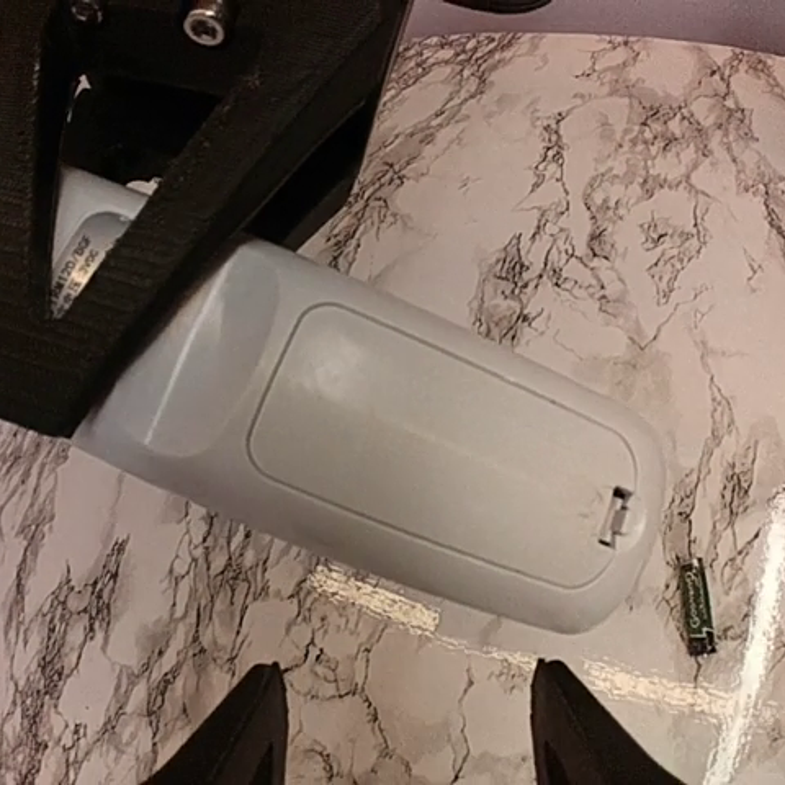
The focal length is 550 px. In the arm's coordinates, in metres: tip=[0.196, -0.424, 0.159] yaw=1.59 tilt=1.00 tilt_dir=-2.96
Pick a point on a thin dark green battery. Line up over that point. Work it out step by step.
Thin dark green battery: pixel (699, 633)
Going straight down, the gripper lands at: (495, 700)
Gap right in the picture ≈ 0.088 m
Gap up in the picture ≈ 0.016 m
Picture right, in the arm's axes = (cos(yaw), sin(yaw)) = (cos(1.59), sin(1.59)) = (-0.019, 1.000)
Picture up, in the arm's axes = (-sin(yaw), cos(yaw)) = (-1.000, -0.019)
Move = gap right · picture right + gap up · picture up = 0.088 · (-0.019, 1.000) + 0.016 · (-1.000, -0.019) = (-0.018, 0.088) m
Goal = tip + move = (0.196, -0.424) + (-0.018, 0.088) = (0.178, -0.336) m
Length of the move = √((-0.018)² + 0.088²) = 0.090 m
Lined up before the move (within 0.02 m)? 0.090 ≥ 0.02, so no
